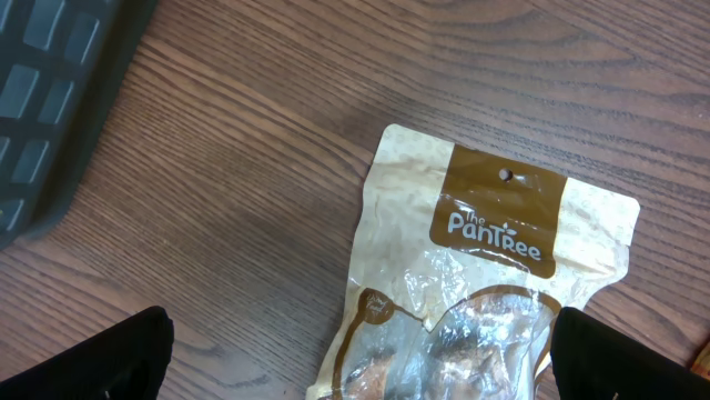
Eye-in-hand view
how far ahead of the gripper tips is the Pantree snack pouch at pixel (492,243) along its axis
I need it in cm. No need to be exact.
10 centimeters

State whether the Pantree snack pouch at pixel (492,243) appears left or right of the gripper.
right

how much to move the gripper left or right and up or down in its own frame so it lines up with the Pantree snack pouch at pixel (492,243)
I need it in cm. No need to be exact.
8 centimeters right / 4 centimeters down

